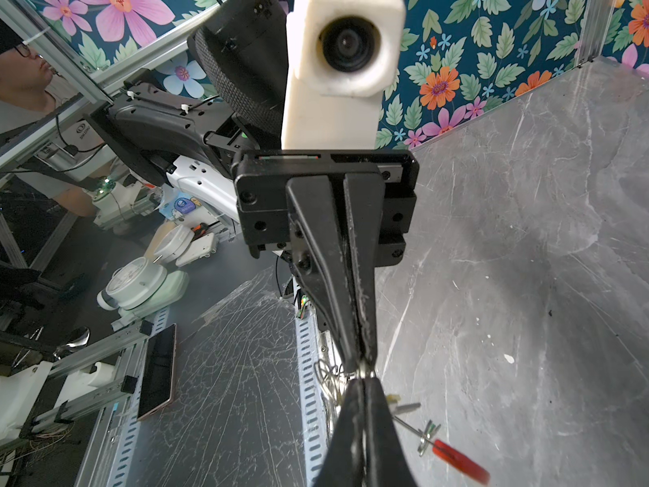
From this vantage point, how far off is pixel (x=155, y=198)? Tell me briefly.
Around 44.5 inches.

What's nearer the camera in this picture, pixel (x=385, y=42) or the phone near (x=157, y=370)? Answer in a sentence.
Pretty sure it's pixel (x=385, y=42).

Tell me whether pixel (x=573, y=54) is closer to the camera than pixel (x=612, y=136).
No

Is pixel (x=437, y=122) set back farther from the camera than pixel (x=635, y=250)?
Yes

Say the depth of pixel (x=246, y=453). Tell me briefly.
17.8 inches, roughly.

